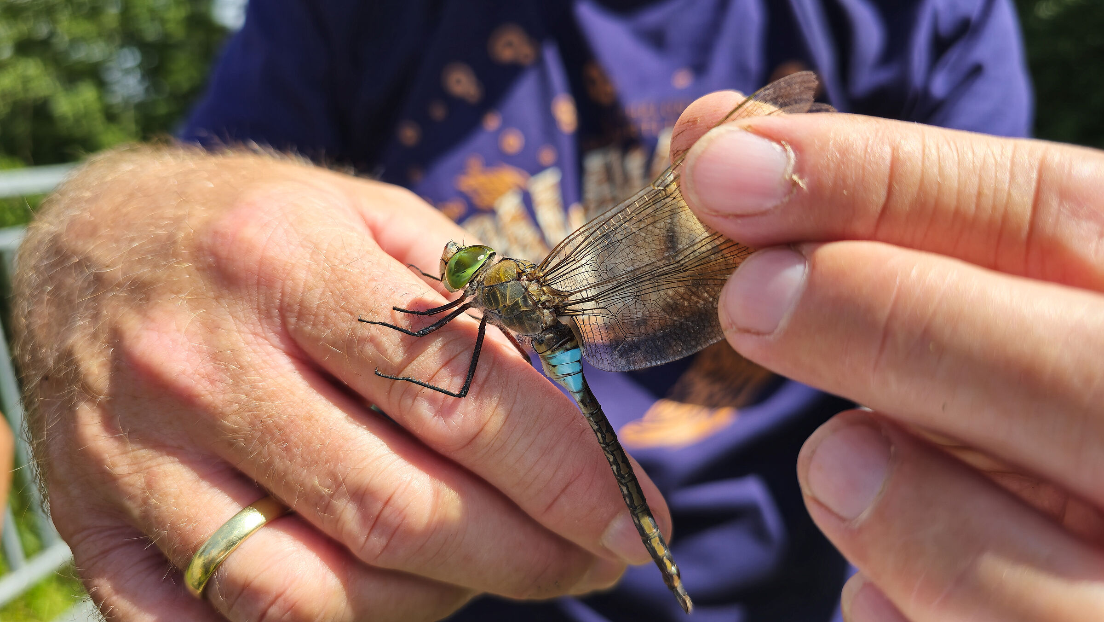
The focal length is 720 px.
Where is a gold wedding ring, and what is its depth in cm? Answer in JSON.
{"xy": [229, 542], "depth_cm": 10.6}
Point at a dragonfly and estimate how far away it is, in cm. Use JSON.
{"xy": [611, 297], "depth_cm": 12.7}
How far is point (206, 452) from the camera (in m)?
0.110
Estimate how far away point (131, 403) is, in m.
0.112
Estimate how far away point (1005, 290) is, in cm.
8.2
